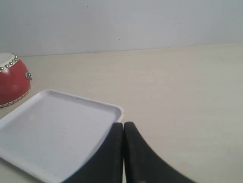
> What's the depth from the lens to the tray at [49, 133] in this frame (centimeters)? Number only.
37.9
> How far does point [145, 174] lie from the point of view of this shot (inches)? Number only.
2.6
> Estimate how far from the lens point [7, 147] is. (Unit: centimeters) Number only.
36.1
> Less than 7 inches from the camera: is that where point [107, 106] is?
Nope
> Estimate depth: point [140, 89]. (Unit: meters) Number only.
0.476
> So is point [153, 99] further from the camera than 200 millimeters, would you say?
Yep
